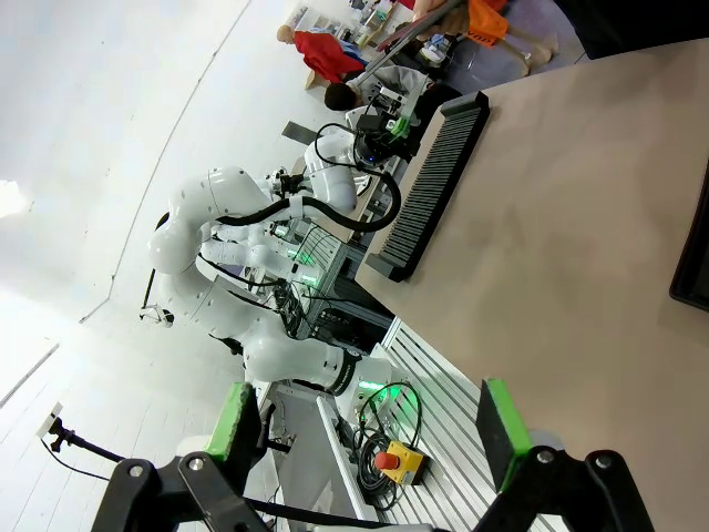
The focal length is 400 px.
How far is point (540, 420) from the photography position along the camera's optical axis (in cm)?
42.2

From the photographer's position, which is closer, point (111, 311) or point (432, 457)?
point (432, 457)

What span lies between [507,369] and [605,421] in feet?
0.581

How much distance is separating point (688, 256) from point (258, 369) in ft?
2.854

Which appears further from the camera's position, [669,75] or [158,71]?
[158,71]

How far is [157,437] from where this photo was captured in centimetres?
297.1

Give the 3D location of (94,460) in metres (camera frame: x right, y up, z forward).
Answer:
(-1.937, -1.379, 2.266)

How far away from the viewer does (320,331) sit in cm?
254.1

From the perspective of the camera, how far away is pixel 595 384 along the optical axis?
1.225ft

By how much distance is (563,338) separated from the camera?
0.444m

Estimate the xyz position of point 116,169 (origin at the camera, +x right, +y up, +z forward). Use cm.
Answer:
(-318.8, 140.2, 451.6)

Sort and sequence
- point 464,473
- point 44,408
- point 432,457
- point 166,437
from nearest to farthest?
1. point 464,473
2. point 432,457
3. point 44,408
4. point 166,437

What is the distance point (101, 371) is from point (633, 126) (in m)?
4.289

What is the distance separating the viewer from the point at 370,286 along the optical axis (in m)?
1.050

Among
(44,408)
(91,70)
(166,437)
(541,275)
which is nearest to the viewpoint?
(541,275)

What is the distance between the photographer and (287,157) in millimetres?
5186

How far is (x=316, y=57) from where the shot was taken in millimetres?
3173

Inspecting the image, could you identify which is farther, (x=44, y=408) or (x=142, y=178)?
(x=142, y=178)

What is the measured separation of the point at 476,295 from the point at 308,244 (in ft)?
6.916

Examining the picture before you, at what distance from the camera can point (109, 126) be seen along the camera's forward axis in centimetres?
430.5

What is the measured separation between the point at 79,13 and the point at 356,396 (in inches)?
237.85

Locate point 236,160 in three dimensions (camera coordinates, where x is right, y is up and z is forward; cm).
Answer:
(-159.9, 152.6, 501.9)

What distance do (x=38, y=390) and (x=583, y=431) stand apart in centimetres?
368.5
